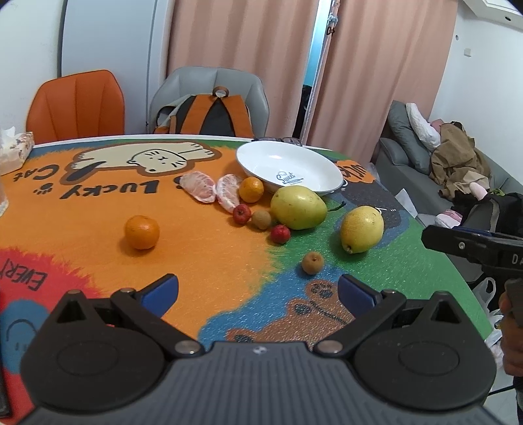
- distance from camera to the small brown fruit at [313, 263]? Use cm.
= 27.3
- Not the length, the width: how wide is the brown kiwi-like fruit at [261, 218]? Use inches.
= 1.1
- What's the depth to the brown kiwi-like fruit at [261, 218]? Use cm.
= 32.6
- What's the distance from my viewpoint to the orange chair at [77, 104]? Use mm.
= 760
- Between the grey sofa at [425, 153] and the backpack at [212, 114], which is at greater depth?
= grey sofa
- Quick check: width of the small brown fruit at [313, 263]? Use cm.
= 2.8
